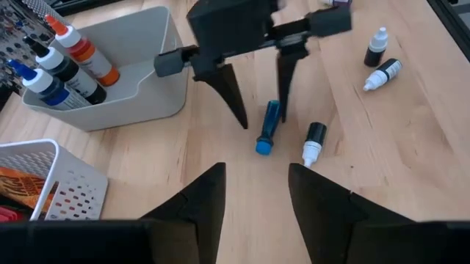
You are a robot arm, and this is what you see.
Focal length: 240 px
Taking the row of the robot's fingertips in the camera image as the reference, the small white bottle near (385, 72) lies above it.
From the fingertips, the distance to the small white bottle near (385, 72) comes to 238 millimeters.
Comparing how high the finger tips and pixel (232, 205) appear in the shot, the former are higher.
